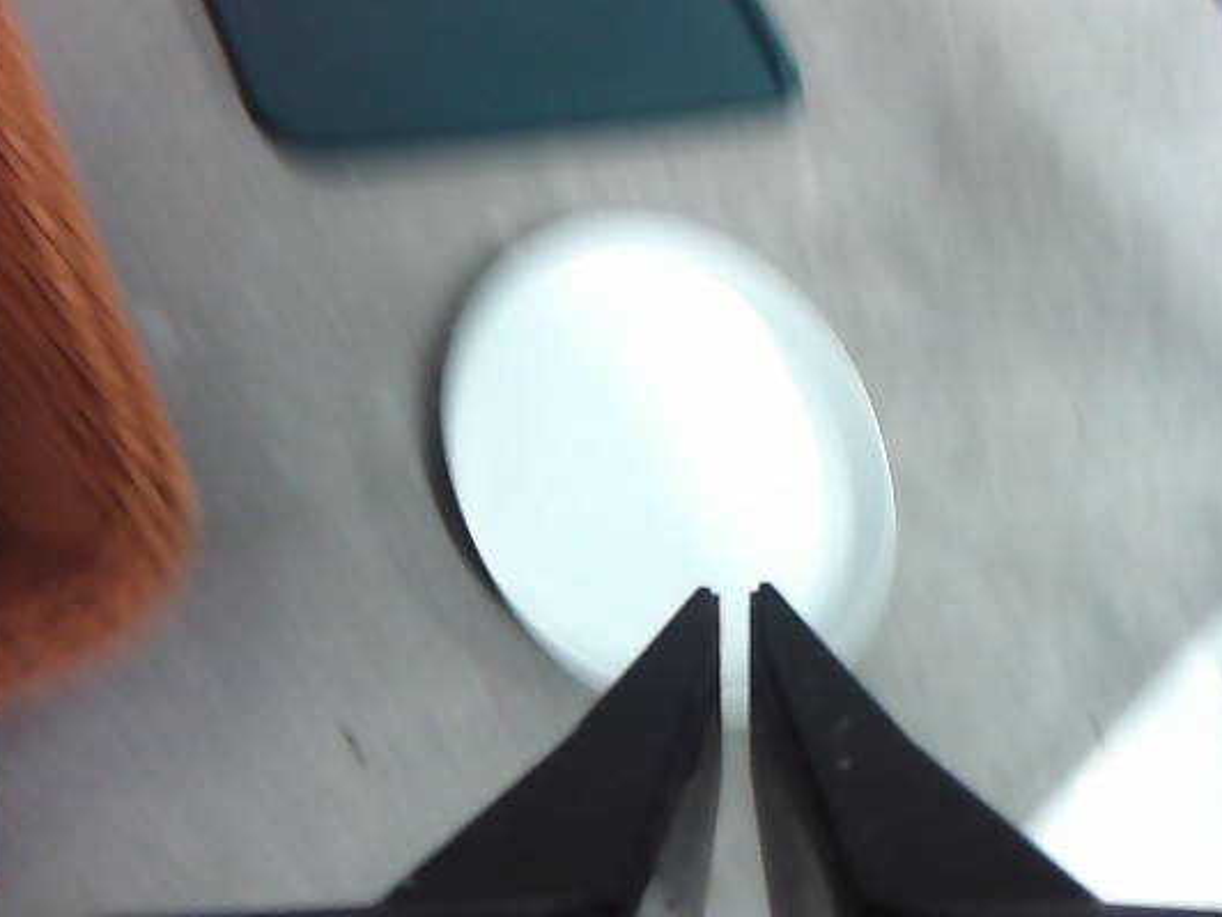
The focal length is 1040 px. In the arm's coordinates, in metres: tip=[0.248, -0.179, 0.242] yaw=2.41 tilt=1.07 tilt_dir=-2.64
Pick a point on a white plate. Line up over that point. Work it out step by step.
White plate: at (660, 424)
Where the gripper would land: (321, 889)
Offset right in the image ~ 0.085 m
Offset up in the image ~ 0.163 m
Image right, in the arm's axes = (cos(yaw), sin(yaw)) = (cos(2.41), sin(2.41)) = (-0.744, 0.668)
Image up, in the arm's axes = (-sin(yaw), cos(yaw)) = (-0.668, -0.744)
Move = offset right * image right + offset up * image up = 0.085 * (-0.744, 0.668) + 0.163 * (-0.668, -0.744) = (-0.172, -0.064) m
Goal = tip + move = (0.248, -0.179) + (-0.172, -0.064) = (0.076, -0.243) m
Distance to move = sqrt((-0.172)**2 + (-0.064)**2) = 0.184 m
Lined up already (within 0.02 m)? 0.184 >= 0.02, so no
